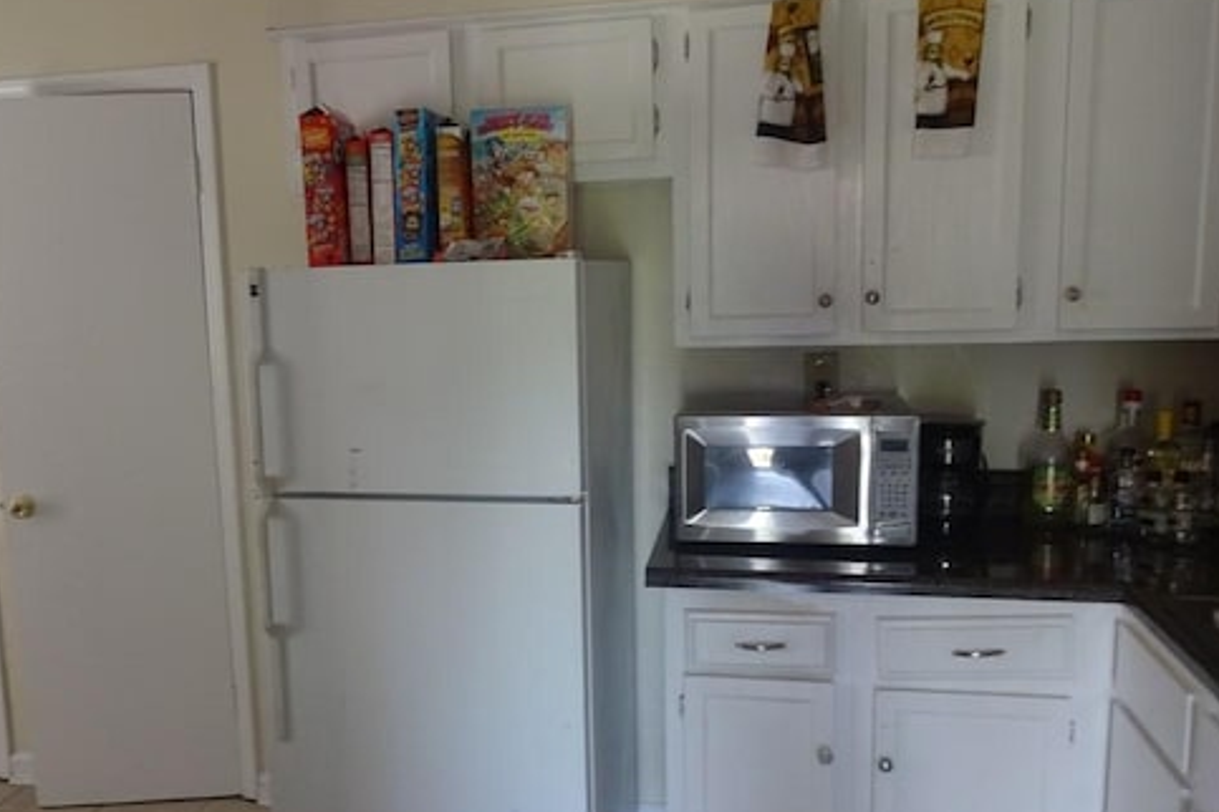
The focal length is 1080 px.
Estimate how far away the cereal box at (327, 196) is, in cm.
242.0
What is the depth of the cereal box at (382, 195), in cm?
241.2
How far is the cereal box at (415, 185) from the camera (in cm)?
239.6
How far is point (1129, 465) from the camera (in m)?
2.40
